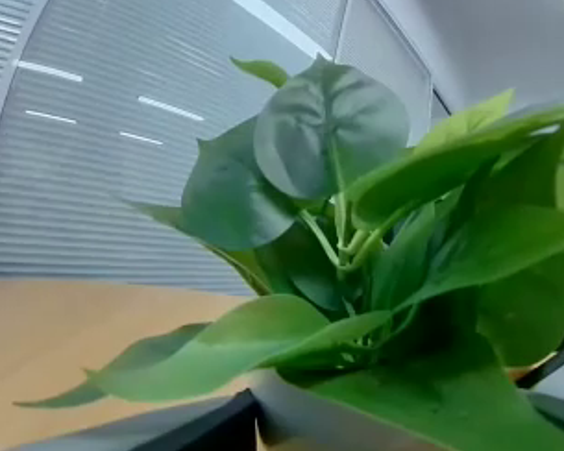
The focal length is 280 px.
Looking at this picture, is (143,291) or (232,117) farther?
(232,117)

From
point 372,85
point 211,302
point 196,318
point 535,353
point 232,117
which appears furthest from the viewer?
point 232,117

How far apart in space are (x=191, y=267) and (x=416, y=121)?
187.9 cm

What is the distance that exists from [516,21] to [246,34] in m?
2.798

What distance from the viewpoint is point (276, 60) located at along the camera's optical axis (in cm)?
110.7

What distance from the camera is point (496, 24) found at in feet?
6.569

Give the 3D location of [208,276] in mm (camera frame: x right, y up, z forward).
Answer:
(-251, -165, 961)

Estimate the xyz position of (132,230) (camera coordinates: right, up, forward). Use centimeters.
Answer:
(-42.8, -0.6, 81.2)

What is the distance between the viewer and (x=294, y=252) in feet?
0.353

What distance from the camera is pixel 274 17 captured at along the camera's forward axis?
1.076 metres

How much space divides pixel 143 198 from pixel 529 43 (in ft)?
11.672

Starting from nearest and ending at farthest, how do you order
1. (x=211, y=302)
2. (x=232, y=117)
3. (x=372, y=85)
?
1. (x=372, y=85)
2. (x=211, y=302)
3. (x=232, y=117)

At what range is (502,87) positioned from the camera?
2426 mm

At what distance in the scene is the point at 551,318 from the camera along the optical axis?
0.056m

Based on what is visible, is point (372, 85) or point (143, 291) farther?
point (143, 291)

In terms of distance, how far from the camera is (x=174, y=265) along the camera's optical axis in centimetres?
89.1

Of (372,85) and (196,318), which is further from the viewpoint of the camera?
(196,318)

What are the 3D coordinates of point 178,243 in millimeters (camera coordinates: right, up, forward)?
(-324, -50, 902)

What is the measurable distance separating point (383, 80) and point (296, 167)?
1848 millimetres

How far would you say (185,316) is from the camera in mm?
429

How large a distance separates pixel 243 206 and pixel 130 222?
0.811m

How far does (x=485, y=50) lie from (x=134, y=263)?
3.700 m

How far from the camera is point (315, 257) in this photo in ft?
0.345
